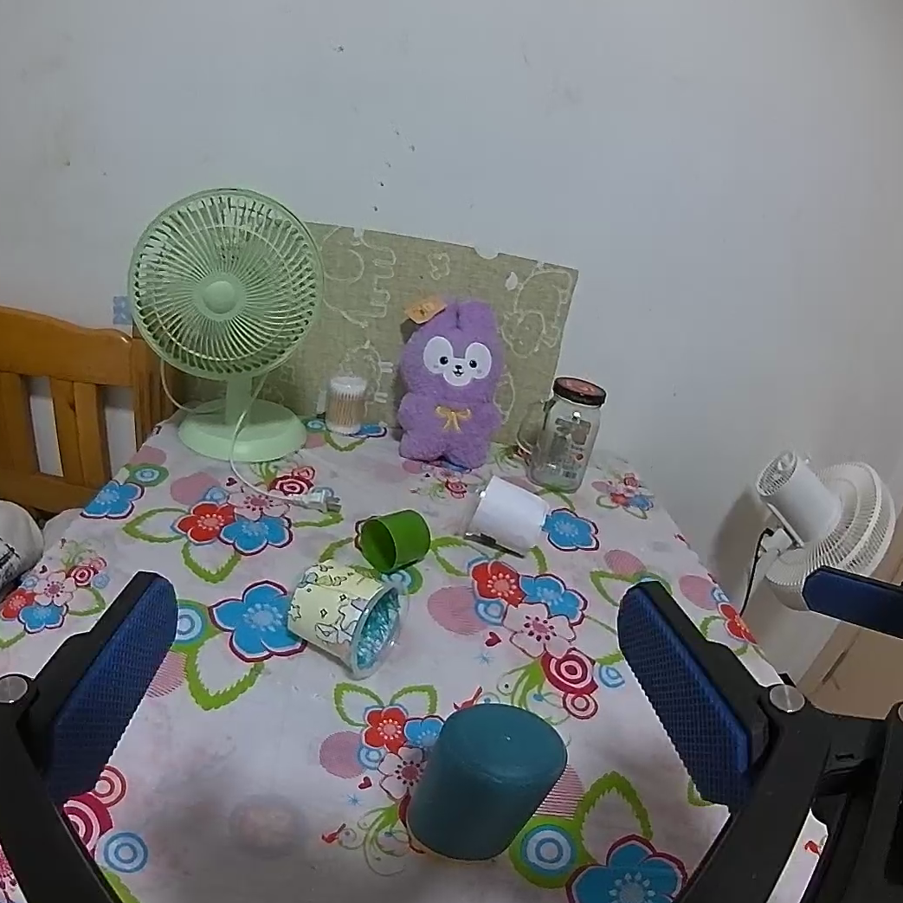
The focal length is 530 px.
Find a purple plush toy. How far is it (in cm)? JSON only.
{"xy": [454, 357], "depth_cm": 70.0}
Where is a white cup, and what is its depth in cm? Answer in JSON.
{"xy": [506, 517], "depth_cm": 52.8}
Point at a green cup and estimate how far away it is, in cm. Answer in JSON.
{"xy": [396, 540], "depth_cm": 47.2}
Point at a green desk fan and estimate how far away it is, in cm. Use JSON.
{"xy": [227, 267], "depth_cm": 51.5}
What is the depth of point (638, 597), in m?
0.101
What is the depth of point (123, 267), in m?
0.712
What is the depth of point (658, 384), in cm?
79.4
